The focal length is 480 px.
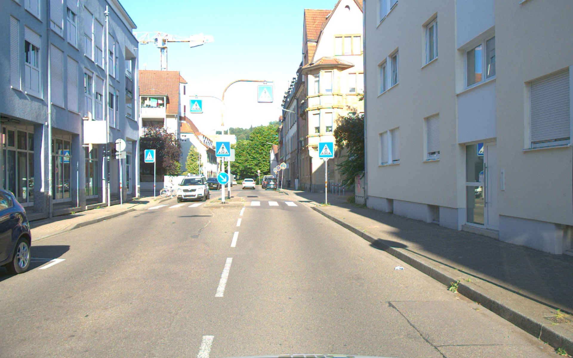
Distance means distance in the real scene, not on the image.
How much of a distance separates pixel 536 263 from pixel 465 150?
5332 mm

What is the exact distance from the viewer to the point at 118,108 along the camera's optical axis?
29.1m

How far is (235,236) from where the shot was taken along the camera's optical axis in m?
12.4

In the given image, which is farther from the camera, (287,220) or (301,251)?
(287,220)

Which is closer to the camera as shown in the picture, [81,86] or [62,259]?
[62,259]

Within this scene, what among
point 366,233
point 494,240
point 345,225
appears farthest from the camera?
point 345,225

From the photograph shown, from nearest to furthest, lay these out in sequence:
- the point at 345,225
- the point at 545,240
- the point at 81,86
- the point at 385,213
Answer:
the point at 545,240, the point at 345,225, the point at 385,213, the point at 81,86

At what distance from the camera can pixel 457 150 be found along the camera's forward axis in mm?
12644

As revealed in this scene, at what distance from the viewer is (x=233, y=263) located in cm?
850

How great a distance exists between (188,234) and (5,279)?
5760mm

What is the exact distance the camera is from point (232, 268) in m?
7.99

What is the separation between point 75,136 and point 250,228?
469 inches

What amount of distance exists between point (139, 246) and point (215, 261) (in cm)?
304

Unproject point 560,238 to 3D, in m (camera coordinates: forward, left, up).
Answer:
(8.63, -4.82, -1.06)

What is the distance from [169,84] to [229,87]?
152 ft

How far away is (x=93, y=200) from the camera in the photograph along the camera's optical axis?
27.2 metres

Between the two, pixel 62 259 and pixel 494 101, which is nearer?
pixel 62 259

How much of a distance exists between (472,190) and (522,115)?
132 inches

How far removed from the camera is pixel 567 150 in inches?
325

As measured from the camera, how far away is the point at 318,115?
4275 centimetres

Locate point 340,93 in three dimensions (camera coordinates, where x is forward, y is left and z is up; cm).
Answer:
(4250, -438, 697)

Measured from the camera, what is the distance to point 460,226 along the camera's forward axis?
41.4 feet

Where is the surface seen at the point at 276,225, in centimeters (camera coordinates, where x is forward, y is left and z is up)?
(1550, 49, -150)
